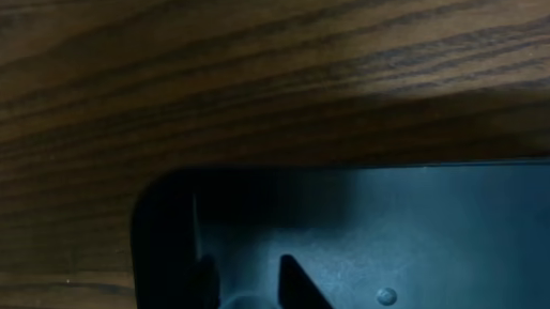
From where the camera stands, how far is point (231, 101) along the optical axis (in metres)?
0.148

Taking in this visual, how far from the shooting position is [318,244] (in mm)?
152

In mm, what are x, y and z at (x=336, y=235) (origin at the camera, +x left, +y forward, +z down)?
(-26, 151, 35)

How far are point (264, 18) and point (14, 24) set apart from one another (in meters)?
0.114

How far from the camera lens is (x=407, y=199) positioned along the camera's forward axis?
0.150 metres

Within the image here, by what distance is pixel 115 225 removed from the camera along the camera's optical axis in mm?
156

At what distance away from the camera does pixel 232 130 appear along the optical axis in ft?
0.492

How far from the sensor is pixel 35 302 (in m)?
0.161

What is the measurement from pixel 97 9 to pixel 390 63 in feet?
0.419

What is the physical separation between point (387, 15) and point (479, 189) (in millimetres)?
81

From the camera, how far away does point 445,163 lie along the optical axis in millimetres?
148

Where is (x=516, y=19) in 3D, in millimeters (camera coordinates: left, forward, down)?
(-95, 144, -54)

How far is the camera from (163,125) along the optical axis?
0.150 m

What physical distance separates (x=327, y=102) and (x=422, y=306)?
0.097m

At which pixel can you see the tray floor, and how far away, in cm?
(446, 233), 15.2 cm
